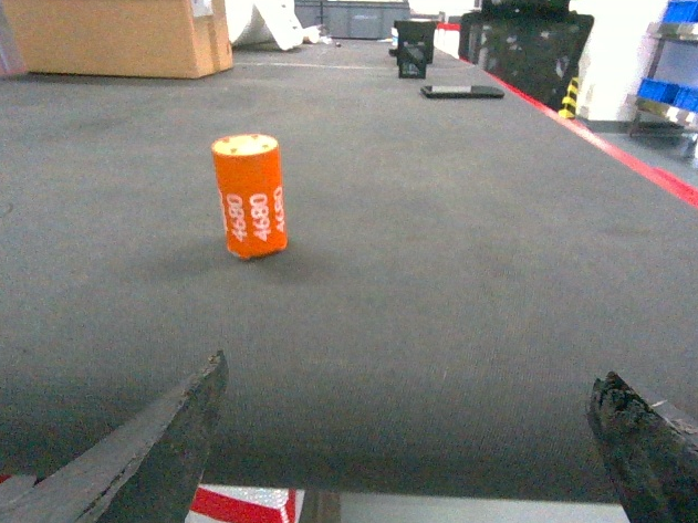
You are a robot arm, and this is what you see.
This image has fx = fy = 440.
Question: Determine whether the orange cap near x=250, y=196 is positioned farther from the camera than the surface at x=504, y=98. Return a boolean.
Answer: False

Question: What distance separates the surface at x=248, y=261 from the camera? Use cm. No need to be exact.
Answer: 33 centimeters

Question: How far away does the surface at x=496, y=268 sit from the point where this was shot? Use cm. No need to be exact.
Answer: 33 centimeters

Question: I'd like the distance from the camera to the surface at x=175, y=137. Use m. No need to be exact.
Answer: 0.64 meters

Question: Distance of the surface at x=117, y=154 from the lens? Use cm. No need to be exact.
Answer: 56 centimeters

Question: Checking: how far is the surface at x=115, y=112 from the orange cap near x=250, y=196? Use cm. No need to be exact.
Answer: 62 centimeters

